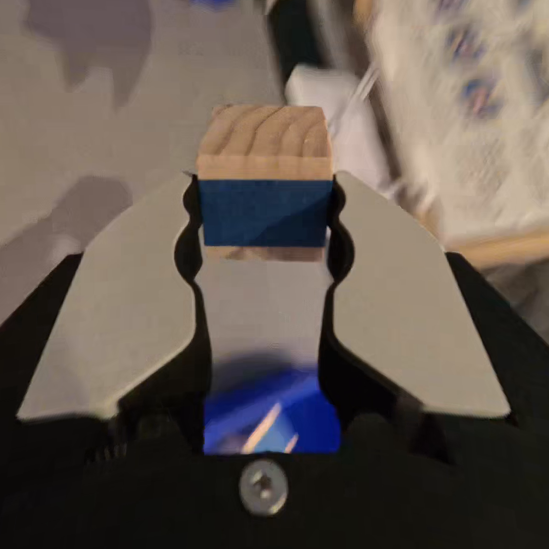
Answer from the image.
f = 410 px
More than 6 cm between the camera and the wooden cube seen at (265, 175)? yes
I need to know: is the spot at pixel (494, 219) over 71 cm from the camera? no
Relative to the camera, is the spot at pixel (246, 50) nearer than the spot at pixel (490, 302)? no
Estimate depth: the spot at pixel (1, 156). I need it in cm. 27.6 cm
What depth would a depth sensor at the camera report for the spot at pixel (120, 252) in cm? 9.4 cm
Has the spot at pixel (123, 149) got more than 50 cm of space between it and the camera? no
